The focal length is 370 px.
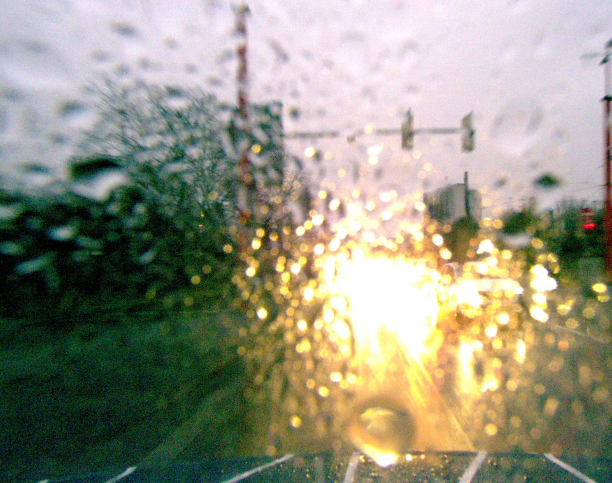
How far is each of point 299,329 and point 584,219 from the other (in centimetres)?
1262

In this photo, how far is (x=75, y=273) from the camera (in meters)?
19.1

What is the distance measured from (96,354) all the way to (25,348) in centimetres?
249

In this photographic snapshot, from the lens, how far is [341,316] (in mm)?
11603

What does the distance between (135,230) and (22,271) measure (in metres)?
6.04

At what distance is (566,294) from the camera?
564 inches

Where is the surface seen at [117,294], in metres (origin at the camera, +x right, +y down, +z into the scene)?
(-8.60, 2.54, 18.90)

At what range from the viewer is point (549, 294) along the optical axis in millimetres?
14738

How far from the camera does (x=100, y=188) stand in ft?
72.7

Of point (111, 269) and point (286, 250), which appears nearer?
point (111, 269)

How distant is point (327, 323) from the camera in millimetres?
10538

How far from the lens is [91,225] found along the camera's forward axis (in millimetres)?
22029

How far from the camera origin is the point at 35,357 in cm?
812

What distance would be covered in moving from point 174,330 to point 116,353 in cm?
251

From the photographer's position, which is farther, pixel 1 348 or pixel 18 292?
pixel 18 292

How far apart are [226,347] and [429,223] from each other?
43150mm

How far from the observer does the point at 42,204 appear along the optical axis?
21.8 m

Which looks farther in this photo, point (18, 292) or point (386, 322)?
point (18, 292)

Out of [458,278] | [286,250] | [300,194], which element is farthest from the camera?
[286,250]

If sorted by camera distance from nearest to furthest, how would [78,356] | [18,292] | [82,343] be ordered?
1. [78,356]
2. [82,343]
3. [18,292]

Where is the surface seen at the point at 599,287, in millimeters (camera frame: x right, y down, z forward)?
(14758, 2287, 16708)

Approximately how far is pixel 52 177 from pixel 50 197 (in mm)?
1122

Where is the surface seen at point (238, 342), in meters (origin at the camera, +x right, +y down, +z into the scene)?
(-1.41, 2.25, 8.49)
